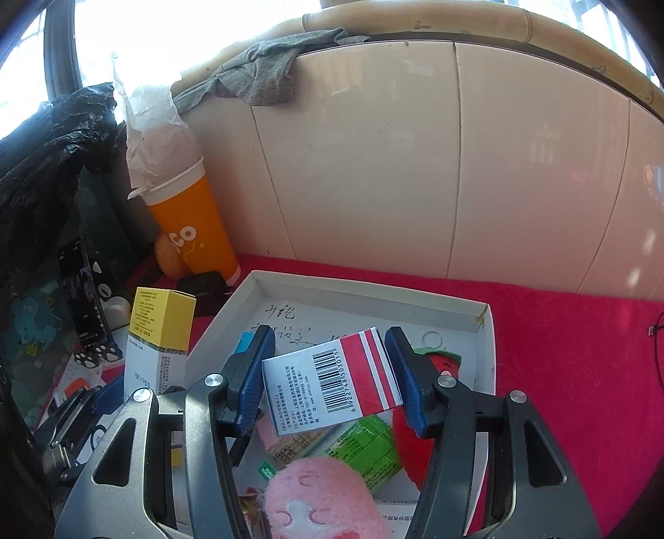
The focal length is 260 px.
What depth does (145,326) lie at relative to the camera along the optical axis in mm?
127

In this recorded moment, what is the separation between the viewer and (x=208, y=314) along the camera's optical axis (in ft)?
0.959

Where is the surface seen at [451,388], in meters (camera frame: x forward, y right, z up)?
(0.073, 0.041, -0.040)

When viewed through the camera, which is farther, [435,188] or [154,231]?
[154,231]

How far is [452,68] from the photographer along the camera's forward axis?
5.41 inches

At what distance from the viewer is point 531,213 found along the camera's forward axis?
0.190m

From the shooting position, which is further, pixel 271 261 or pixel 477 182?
pixel 271 261

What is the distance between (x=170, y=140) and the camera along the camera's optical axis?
18.7 cm

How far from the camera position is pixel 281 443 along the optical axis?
0.136 m

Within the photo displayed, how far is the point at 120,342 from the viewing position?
0.258 meters

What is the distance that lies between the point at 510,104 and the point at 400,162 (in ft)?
0.395

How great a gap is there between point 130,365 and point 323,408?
0.463 ft

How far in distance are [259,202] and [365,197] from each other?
0.132 meters

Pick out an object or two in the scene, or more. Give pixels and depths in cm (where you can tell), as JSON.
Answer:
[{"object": "red strawberry toy", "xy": [440, 365]}, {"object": "green packet", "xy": [361, 448], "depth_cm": 13.2}, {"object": "barcode", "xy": [334, 382], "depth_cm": 8.5}, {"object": "tray", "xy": [365, 288], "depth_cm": 24.2}, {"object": "pink plush toy", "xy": [324, 502]}]

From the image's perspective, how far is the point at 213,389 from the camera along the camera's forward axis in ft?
0.232

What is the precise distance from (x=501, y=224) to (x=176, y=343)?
290 millimetres

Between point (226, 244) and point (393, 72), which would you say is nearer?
point (393, 72)

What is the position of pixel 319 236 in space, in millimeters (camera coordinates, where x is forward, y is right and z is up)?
(306, -11, 41)
